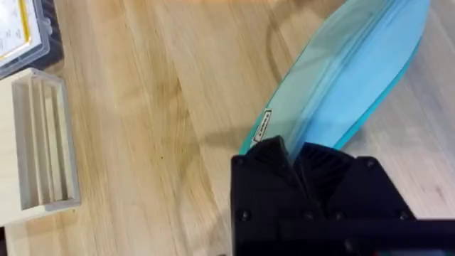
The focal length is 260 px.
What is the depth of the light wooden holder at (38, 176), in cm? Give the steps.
Actual size ≈ 18.7 cm
Edges: (39, 71), (39, 215)
Size in pixels = 215 − 71 = 144 px
Depth = focal length × actual size / size in pixels = 260 × 18.7 / 144 = 33.8 cm
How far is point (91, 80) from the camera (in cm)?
37.5
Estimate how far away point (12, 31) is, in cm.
37.5
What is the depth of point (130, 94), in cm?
35.2
